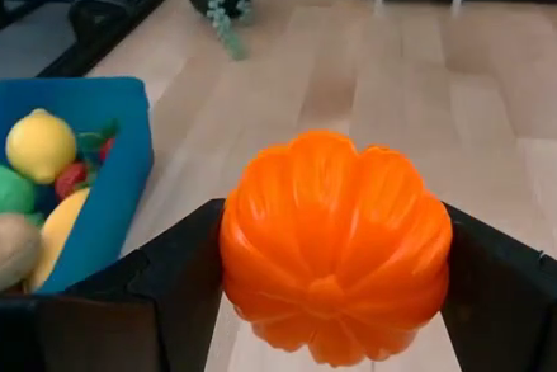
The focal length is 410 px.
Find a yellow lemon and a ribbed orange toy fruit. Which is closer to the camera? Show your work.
Yellow lemon: pixel (41, 141), depth ≈ 28.0 cm
Ribbed orange toy fruit: pixel (336, 226), depth ≈ 7.4 cm
Compare the depths: 7.4 < 28.0
Closer: ribbed orange toy fruit
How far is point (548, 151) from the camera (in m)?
0.335
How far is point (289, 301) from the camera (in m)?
0.077
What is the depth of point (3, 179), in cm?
26.2
